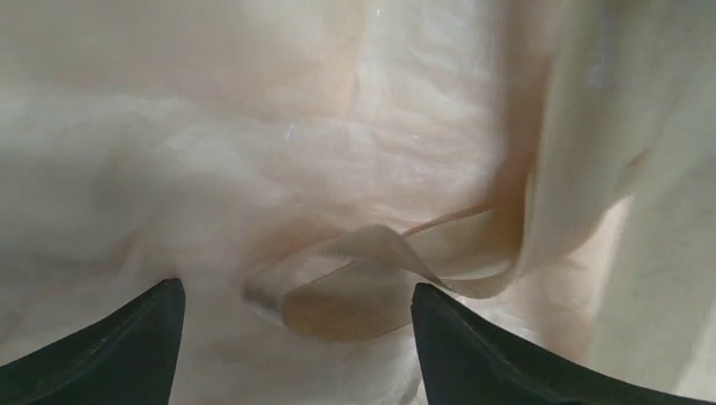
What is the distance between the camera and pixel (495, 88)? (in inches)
5.8
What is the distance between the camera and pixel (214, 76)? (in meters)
0.130
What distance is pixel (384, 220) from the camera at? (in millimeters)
155
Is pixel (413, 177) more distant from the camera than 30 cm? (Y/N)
N
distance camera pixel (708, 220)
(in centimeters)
17.1
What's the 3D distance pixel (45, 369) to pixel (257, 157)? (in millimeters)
80
